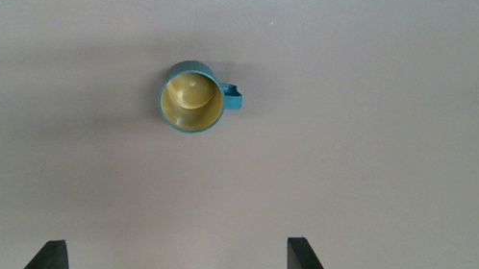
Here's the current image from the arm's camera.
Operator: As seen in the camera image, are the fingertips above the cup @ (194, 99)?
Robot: no
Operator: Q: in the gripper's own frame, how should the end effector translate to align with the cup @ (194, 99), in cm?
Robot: 0.3 right; 3.0 up
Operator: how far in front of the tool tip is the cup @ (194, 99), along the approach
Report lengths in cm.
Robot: 39.7
